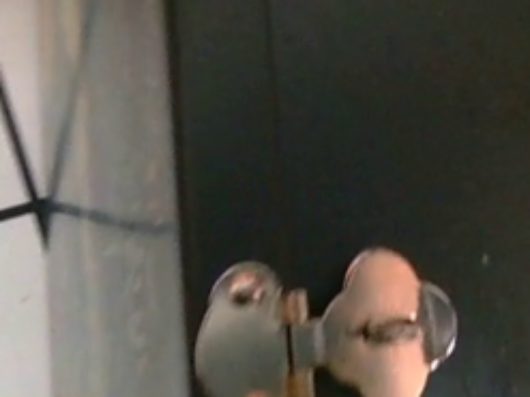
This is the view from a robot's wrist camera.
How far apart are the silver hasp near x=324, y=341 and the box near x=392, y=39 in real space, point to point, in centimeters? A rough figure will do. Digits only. 5
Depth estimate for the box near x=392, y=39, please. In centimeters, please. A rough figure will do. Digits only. 12
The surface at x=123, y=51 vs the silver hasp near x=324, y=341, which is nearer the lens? silver hasp near x=324, y=341
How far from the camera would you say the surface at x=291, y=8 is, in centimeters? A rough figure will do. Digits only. 12
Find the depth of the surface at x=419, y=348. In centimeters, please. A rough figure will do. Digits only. 11
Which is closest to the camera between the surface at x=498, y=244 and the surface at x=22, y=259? surface at x=498, y=244
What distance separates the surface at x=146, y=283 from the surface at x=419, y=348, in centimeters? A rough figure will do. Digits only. 4
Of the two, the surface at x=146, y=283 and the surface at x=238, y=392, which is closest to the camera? surface at x=238, y=392
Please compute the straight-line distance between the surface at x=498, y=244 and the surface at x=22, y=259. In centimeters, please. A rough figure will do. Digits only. 19
